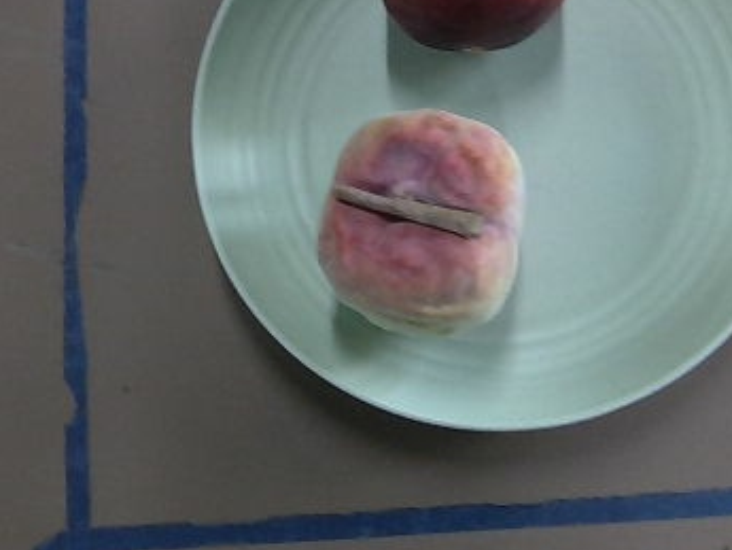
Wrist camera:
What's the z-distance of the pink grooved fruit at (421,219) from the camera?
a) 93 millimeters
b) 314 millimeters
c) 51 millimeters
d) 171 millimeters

b) 314 millimeters

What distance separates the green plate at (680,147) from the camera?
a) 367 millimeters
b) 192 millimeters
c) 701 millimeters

a) 367 millimeters

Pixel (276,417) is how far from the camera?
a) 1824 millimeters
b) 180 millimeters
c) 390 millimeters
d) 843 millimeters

c) 390 millimeters

